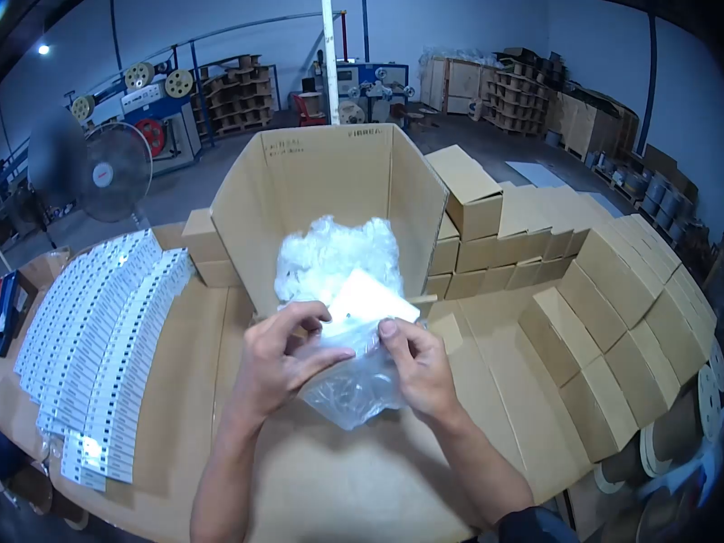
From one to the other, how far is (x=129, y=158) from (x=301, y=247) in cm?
93.2

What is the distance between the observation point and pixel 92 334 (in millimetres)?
398

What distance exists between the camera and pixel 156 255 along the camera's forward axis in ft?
2.128

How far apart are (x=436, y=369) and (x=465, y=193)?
0.351 meters

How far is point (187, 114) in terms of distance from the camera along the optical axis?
3530mm

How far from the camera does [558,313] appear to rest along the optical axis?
52.8 cm

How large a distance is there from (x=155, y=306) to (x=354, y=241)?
0.551 m

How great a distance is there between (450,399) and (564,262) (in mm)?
675

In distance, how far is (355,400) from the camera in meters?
0.276

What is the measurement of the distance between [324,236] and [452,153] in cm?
35.7

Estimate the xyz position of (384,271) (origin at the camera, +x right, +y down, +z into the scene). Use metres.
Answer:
(0.052, 0.000, 0.642)

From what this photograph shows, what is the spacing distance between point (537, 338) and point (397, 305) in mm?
467

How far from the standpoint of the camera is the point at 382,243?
2.148 ft

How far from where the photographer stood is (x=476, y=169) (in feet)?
1.671

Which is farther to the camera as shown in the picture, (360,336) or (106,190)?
(106,190)

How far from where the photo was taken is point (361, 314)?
11.70 inches

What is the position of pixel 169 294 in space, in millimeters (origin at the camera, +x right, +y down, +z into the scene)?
(-535, 66, 645)

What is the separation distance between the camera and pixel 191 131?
3677 mm

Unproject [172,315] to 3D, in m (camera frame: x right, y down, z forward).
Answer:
(-0.510, 0.121, 0.620)
